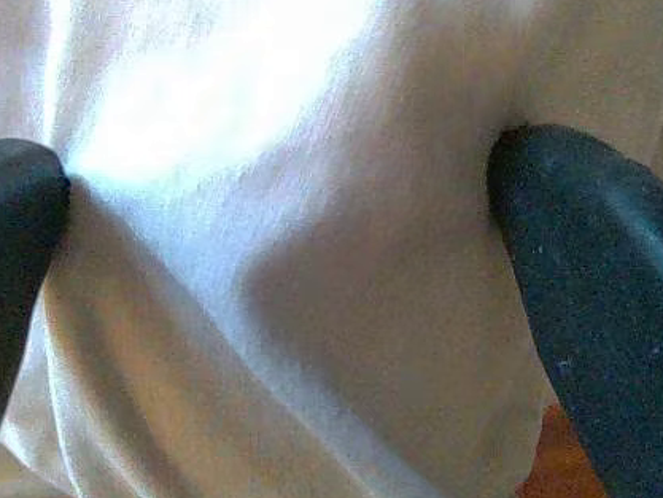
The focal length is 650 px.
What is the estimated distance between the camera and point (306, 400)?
0.10 m

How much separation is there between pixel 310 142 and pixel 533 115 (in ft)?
0.11

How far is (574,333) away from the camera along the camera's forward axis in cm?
7.8

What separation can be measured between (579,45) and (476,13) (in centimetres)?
2.1

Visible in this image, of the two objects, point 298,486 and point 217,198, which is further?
point 298,486

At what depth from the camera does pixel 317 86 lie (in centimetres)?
7.7

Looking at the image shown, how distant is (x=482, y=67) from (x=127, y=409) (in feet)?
0.26

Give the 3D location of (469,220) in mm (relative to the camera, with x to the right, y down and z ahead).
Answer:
(20, -4, 93)

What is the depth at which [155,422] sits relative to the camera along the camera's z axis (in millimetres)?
108

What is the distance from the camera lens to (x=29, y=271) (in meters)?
0.08

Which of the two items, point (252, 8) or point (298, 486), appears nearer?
point (252, 8)

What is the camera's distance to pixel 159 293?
0.09 m

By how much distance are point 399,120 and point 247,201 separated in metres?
0.02

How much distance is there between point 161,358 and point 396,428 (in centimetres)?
3.9

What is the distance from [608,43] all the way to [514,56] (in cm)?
2.1

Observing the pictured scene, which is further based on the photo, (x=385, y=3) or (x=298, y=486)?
(x=298, y=486)

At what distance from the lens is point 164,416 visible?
107 mm

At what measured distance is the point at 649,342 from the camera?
0.218 ft

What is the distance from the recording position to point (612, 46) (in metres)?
0.10

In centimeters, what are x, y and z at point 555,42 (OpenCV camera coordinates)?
(3.1, -2.8, 8.9)

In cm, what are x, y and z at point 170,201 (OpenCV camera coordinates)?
(-2.2, -0.7, 8.5)
